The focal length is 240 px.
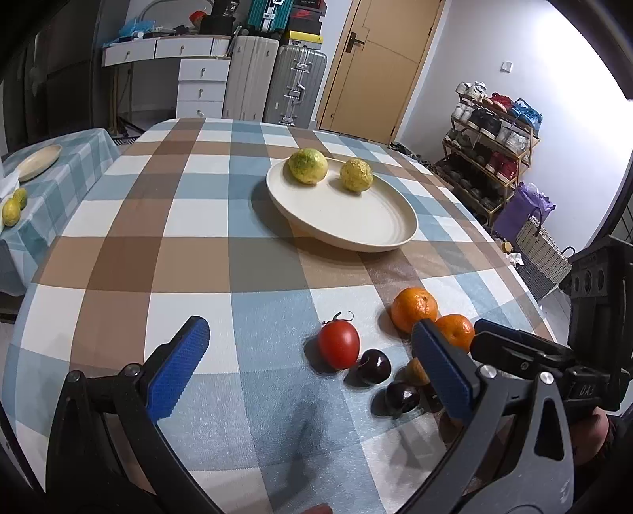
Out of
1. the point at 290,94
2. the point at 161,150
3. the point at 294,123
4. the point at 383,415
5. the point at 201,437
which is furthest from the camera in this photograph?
the point at 294,123

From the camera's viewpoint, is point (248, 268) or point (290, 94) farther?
point (290, 94)

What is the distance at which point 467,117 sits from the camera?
1.307m

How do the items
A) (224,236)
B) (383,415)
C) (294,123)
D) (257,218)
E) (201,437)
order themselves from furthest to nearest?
1. (294,123)
2. (257,218)
3. (224,236)
4. (383,415)
5. (201,437)

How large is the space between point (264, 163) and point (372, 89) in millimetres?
2344

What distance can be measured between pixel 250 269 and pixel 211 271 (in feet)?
0.112

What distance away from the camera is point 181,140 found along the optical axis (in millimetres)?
368

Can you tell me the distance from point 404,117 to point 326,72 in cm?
104.5

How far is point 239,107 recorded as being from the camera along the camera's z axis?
57.83 inches

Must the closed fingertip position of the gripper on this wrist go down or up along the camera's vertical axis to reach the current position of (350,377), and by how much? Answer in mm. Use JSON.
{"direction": "down", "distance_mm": 58}

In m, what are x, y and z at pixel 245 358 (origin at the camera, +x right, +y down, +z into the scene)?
(-0.043, 0.074, 0.148)

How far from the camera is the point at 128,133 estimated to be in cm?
134.1

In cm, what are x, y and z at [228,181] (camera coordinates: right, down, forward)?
(-10.7, -8.6, 29.7)

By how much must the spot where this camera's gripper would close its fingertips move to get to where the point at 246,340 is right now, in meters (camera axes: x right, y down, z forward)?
(-0.045, 0.030, 0.027)

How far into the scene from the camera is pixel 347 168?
329 mm

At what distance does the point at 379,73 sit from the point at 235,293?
2602 mm

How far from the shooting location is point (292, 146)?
1.461ft

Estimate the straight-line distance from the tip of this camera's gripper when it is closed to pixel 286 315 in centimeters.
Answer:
5.6

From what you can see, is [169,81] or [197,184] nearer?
[197,184]

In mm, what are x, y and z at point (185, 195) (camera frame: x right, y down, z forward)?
(-147, -61, 256)

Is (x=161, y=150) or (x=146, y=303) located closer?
(x=146, y=303)

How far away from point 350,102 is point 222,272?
247.0cm

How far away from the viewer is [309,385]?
145 millimetres

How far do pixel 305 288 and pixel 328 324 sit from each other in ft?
0.169

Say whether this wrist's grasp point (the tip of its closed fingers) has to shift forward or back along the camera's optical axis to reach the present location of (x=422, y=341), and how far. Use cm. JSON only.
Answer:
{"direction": "back", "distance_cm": 3.5}

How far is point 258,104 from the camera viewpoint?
4.888ft

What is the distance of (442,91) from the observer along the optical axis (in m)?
1.810
